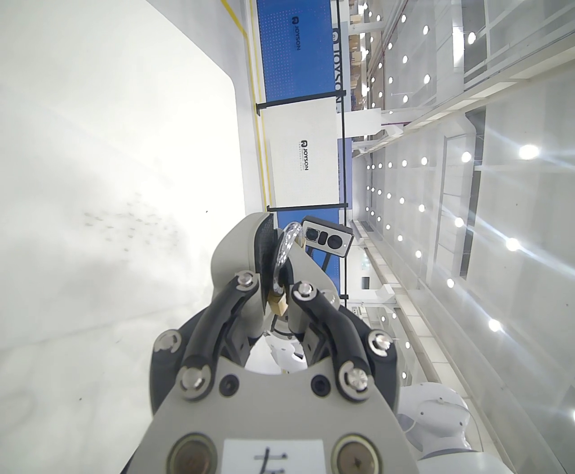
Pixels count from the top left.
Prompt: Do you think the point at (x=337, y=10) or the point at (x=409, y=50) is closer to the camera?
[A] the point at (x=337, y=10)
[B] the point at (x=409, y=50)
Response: [A] the point at (x=337, y=10)

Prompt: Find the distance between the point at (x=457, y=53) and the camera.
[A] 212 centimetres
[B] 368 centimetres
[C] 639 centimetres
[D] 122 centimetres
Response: [B] 368 centimetres

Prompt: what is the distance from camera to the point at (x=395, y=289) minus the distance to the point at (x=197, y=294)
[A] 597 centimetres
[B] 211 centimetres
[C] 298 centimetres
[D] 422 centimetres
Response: [A] 597 centimetres

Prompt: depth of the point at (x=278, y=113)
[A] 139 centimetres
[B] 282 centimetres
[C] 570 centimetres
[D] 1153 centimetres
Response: [B] 282 centimetres

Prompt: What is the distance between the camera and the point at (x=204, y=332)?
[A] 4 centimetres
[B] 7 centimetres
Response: [B] 7 centimetres

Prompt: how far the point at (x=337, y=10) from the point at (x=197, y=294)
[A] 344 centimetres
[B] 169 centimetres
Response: [A] 344 centimetres

